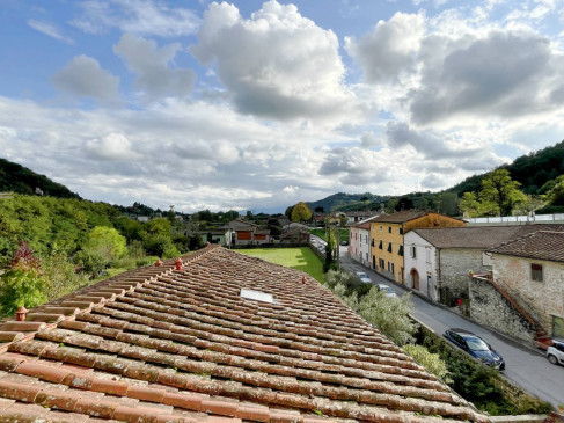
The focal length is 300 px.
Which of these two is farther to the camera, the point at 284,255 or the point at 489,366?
the point at 284,255

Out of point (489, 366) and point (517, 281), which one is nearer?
point (489, 366)

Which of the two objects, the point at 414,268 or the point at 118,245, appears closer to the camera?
the point at 414,268

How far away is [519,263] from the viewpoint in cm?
1906

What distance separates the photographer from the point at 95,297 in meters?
4.77

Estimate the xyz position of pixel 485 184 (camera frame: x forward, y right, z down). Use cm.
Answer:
(5038, 3436, -443)

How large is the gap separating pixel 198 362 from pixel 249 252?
44.5 meters

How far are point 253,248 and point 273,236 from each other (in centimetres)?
2023

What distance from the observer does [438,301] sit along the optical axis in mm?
25904

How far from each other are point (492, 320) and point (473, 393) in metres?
9.89

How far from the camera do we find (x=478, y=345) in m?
15.0

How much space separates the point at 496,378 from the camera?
12.7 metres

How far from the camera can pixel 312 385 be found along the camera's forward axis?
3.80 meters

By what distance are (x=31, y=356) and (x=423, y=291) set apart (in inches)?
1201

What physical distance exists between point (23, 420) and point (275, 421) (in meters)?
2.05

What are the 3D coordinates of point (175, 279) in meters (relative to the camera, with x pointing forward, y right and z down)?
(6.64, -2.37, 1.53)

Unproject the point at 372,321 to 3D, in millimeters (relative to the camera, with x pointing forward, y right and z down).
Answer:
(15430, 4662, 5701)

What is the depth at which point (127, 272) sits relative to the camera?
8615 mm

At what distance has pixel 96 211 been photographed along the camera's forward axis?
181 feet

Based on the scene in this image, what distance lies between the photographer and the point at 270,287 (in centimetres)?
855

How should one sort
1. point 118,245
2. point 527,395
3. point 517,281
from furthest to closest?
point 118,245 → point 517,281 → point 527,395

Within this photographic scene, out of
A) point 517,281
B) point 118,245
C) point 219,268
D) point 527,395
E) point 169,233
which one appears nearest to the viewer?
point 219,268

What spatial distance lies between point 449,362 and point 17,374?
53.1 feet
